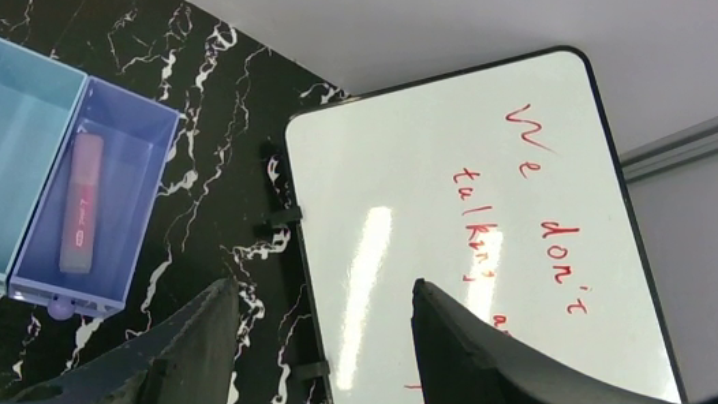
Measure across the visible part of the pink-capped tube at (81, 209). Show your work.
Real size ≈ 11.5 cm
Edge pixels: (74, 272), (90, 133)
Size in the image = √((90 - 74)² + (272 - 133)²) = 140 px
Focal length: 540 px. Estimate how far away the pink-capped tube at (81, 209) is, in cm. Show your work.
Depth = focal length · real size / size in the image = 540 · 11.5 / 140 = 44.4 cm
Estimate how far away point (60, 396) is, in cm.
7.2
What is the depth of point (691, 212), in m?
0.528
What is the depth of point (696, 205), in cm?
52.7
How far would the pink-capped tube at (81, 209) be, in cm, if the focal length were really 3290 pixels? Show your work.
Depth = focal length · real size / size in the image = 3290 · 11.5 / 140 = 270.2 cm
